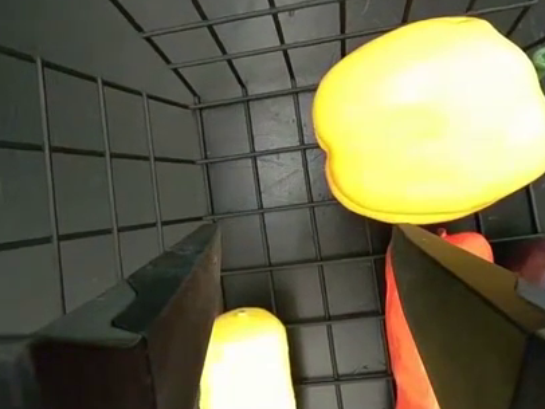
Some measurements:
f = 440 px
<question>Robot, how far are your fingertips from the yellow pepper @ 436,115?
A) 1.7 inches
B) 2.4 inches</question>
<answer>B)</answer>
